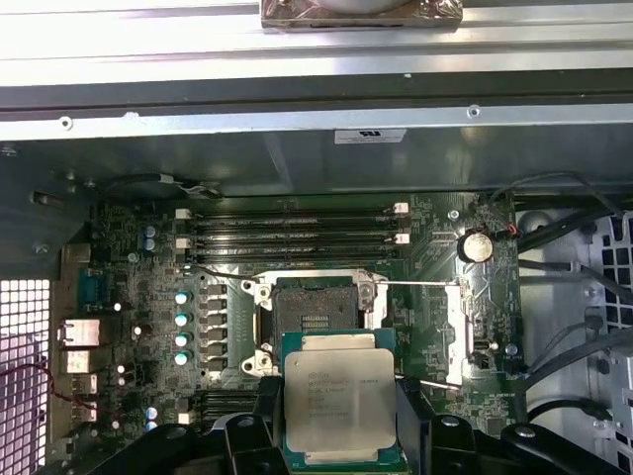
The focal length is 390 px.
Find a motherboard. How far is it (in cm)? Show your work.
Pixel: (170, 340)
Edges: (63, 325), (520, 312)
Apparent span = sqrt((520 - 63)^2 + (325 - 312)^2) = 457 px
Physical span: about 30.3 cm
Distance from the camera = focal length * physical span / apparent span = 390 * 30.3 / 457 = 25.9 cm
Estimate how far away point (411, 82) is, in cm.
13.0
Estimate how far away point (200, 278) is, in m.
0.276
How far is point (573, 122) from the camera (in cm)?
12.9
